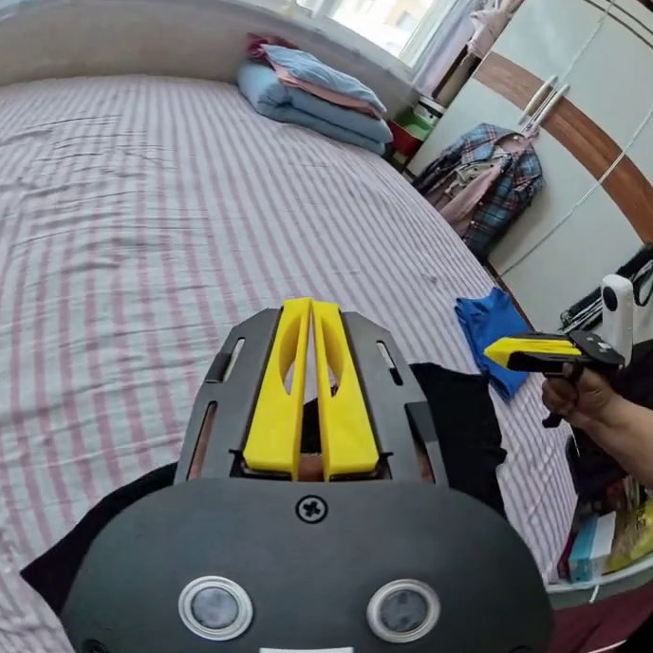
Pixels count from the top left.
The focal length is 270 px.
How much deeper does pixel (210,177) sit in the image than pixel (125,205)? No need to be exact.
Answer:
0.12 m
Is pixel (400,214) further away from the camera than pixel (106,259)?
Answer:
yes
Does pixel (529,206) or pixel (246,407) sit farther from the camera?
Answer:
pixel (529,206)
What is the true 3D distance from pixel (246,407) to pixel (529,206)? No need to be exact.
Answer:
1.62 m
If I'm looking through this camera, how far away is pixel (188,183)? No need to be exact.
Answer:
0.39 m
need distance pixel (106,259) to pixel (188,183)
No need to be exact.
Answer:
0.22 m
